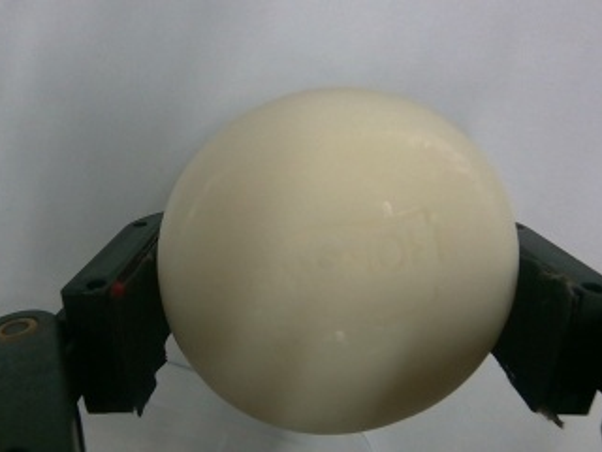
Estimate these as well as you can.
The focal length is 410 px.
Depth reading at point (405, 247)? 70 mm.
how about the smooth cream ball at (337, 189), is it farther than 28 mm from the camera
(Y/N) Y.
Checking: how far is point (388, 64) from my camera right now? 118 mm.
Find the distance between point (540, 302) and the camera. 75 mm.
